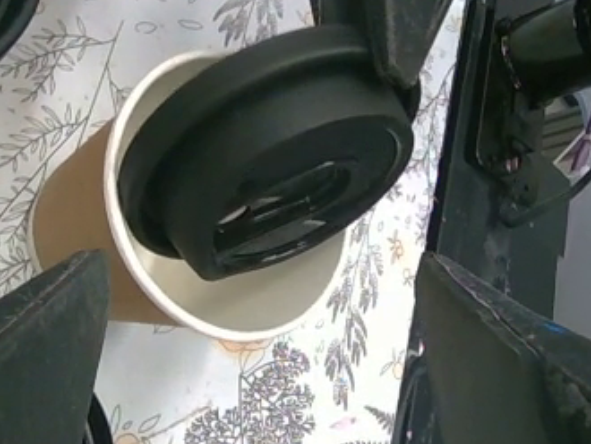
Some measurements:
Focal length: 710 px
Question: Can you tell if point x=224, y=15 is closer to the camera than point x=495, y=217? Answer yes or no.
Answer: yes

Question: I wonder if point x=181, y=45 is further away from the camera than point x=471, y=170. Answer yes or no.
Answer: no

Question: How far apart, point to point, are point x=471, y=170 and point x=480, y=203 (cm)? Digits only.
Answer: 2.1

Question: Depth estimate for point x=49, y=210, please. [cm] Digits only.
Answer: 23.4

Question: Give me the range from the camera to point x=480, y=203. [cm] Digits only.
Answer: 44.6

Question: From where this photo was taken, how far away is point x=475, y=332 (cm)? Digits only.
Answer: 11.1

